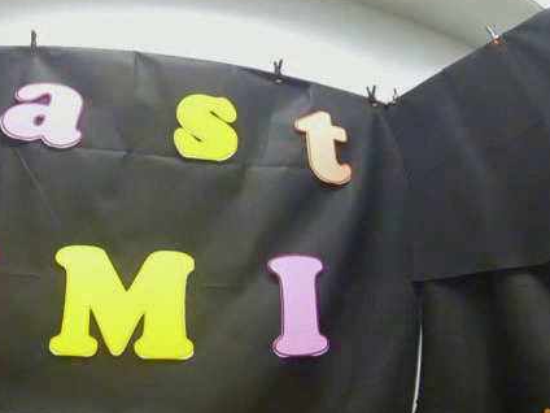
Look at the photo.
Between the surface at x=387, y=287 and the surface at x=79, y=214, the one lying at greater depth is the surface at x=387, y=287.
The real-world distance between the surface at x=387, y=287 and the surface at x=79, y=214 is approximately 89 centimeters.
The distance between the camera and the surface at x=14, y=70 comes out to 98 centimeters.
